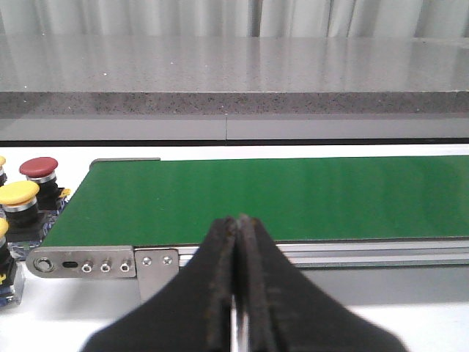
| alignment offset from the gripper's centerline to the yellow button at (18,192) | 20.1cm to the left and 7.7cm down |
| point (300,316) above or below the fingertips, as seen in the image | below |
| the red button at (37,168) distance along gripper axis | 26.8cm |
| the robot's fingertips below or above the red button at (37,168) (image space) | below |
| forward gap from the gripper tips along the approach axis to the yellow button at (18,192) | 21.8cm |
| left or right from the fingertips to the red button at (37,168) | left |
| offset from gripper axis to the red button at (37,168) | 20.8cm to the left and 7.2cm down |
